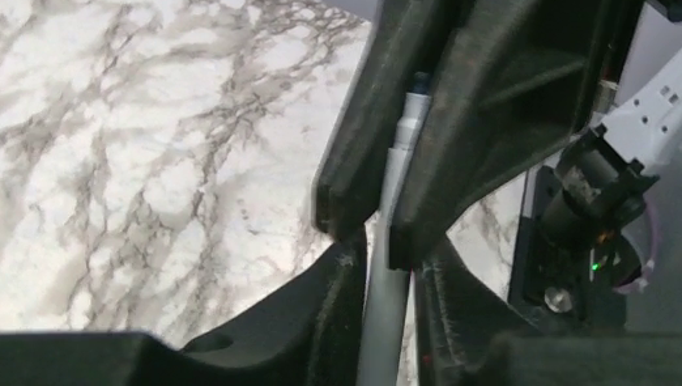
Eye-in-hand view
the held pen near column 386, row 335 distance from viewpoint = 123mm
camera-to-spot at pixel column 217, row 246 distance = 517mm
real distance the spot at pixel column 259, row 70 to the held pen near column 386, row 335 = 591mm
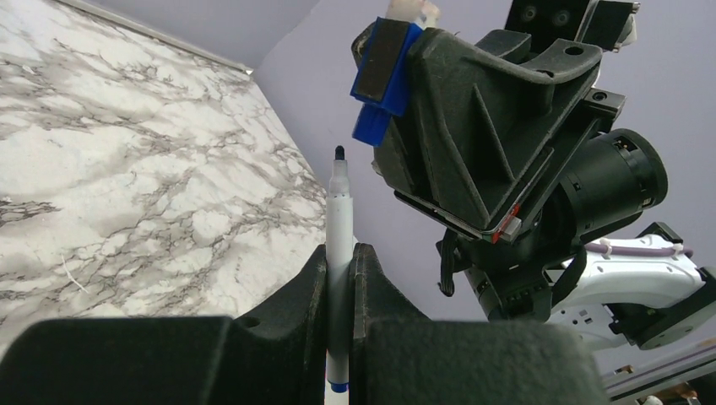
the white pen near column 339, row 222 distance from viewpoint = 117mm
camera-to-cap near column 379, row 83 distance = 98mm
real distance the white pen near column 339, row 222 to the spot at pixel column 47, row 40 = 543mm
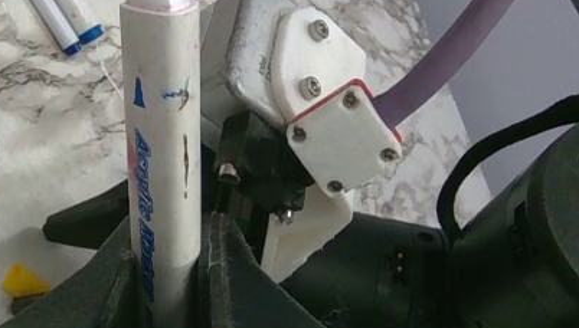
the red-tipped marker pen near column 162, row 85 distance from viewpoint = 94mm
camera-to-spot at pixel column 454, row 79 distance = 867mm
real distance the spot at pixel column 189, row 314 to the red-tipped marker pen near column 162, row 85 = 43mm
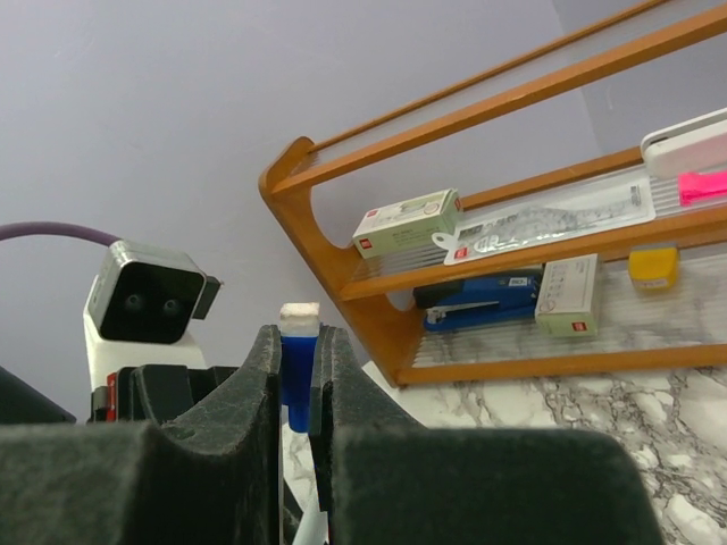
the blue stapler near column 482, row 288 distance from viewpoint = 592mm
camera-to-spot at pixel column 234, row 432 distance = 71mm
real distance the blue stapler near column 482, row 288 to the spot at pixel column 261, row 495 = 551mm
